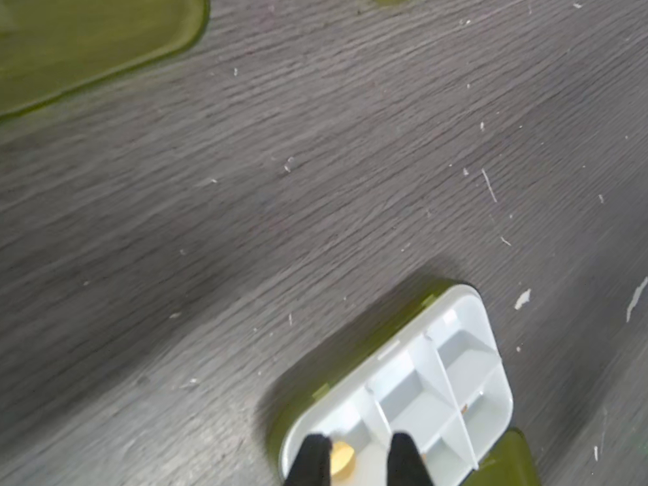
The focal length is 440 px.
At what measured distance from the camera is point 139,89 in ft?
0.392

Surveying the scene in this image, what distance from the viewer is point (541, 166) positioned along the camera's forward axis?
0.684ft

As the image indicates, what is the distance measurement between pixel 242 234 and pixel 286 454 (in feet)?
0.208

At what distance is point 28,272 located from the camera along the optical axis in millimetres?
111

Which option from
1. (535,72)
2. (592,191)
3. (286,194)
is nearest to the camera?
(286,194)

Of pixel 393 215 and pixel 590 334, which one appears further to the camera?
pixel 590 334

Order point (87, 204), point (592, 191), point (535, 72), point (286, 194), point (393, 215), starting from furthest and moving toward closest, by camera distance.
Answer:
point (592, 191), point (535, 72), point (393, 215), point (286, 194), point (87, 204)

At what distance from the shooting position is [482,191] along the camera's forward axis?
18.8 cm

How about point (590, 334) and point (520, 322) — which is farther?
point (590, 334)

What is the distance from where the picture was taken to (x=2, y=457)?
0.368 ft

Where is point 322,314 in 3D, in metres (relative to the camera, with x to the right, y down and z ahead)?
(0.000, 0.022, 0.153)

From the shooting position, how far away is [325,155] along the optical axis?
0.149 m

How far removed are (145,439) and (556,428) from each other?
20.3cm

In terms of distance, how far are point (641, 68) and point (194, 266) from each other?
0.281 meters

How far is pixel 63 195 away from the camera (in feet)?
0.371

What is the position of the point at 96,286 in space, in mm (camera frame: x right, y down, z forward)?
(-59, 10, 119)

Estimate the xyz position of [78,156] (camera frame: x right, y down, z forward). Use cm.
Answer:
(-6.2, -2.1, 11.4)

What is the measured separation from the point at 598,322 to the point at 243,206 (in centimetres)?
21.7

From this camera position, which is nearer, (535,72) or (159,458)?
(159,458)

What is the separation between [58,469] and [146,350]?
33 millimetres

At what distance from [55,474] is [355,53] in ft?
0.477

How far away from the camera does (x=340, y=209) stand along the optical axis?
15.4 cm

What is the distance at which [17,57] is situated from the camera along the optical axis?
4.12 inches
